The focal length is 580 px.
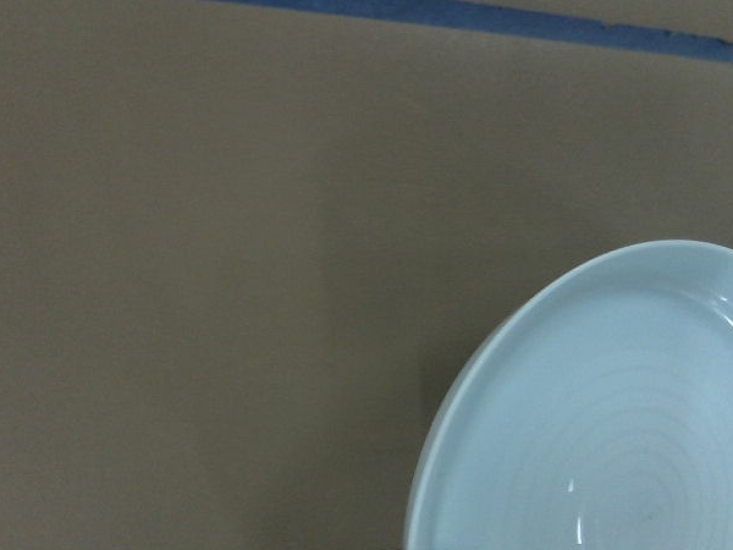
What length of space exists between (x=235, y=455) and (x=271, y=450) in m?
0.014

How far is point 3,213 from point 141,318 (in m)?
0.056

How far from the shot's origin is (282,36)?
0.223 metres

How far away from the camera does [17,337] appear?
0.196m

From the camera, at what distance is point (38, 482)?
0.199m

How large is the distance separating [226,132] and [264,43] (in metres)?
0.037

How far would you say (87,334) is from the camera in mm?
203

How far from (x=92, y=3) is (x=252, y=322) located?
0.408 ft

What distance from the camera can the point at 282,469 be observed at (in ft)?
0.739

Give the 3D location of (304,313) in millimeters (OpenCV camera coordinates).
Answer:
(-24, 15, 226)

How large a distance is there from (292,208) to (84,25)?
9.5 cm

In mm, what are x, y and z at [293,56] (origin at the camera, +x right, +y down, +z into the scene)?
(-28, -85, 225)

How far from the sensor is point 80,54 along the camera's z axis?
7.89 inches

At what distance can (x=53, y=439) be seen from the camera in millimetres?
200

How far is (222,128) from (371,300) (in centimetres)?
8.8

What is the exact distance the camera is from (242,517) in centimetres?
22.1

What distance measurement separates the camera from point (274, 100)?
8.86 inches

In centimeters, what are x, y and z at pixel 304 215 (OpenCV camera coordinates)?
(-2.4, -2.3, 22.6)
